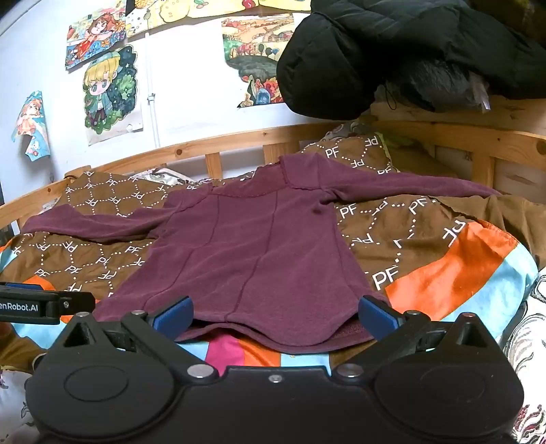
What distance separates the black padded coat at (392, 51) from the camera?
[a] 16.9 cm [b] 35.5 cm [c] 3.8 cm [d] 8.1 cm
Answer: b
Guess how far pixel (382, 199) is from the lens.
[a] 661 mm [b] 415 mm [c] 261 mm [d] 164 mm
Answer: b
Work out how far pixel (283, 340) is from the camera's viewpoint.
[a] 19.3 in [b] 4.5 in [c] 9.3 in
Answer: c
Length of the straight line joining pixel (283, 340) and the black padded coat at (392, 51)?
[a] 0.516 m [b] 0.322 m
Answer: a
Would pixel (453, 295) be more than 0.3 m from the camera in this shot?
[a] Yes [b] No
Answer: b
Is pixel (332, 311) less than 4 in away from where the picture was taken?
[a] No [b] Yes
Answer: a
